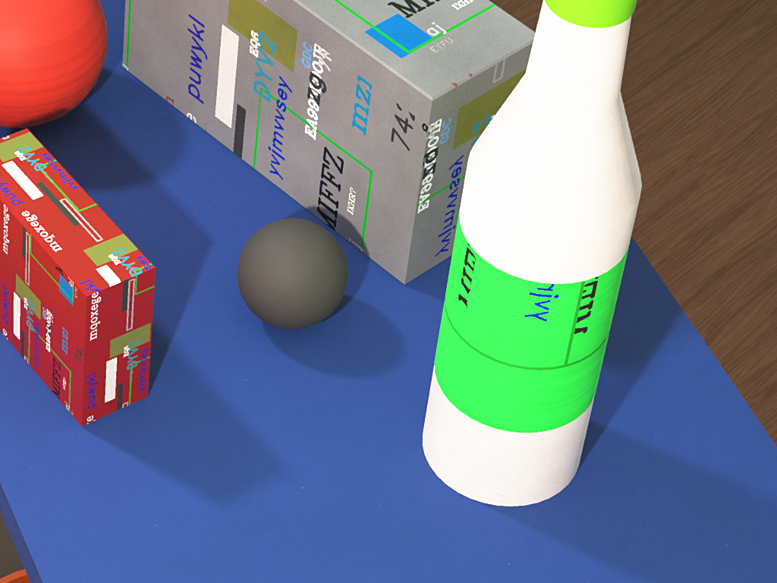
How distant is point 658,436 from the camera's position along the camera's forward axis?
1030 millimetres

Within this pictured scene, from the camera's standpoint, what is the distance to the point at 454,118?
1.026 m

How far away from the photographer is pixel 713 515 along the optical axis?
3.293 feet

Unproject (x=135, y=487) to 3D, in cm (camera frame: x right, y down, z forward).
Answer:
(-9.2, 7.2, 98.4)

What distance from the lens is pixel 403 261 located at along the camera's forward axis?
106.7 cm

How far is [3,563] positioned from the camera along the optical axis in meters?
1.036

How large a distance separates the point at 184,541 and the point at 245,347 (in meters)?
0.101

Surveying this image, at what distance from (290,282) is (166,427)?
0.072 metres

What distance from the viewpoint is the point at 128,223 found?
3.555 feet

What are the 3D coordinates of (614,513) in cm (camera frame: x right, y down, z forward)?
(8.4, 8.2, 99.9)

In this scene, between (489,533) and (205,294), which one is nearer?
(489,533)

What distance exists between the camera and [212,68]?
1.103 metres

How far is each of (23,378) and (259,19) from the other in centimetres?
17.1

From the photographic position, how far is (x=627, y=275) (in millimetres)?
1092

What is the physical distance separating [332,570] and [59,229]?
6.21 inches

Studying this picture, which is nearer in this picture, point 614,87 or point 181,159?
point 614,87
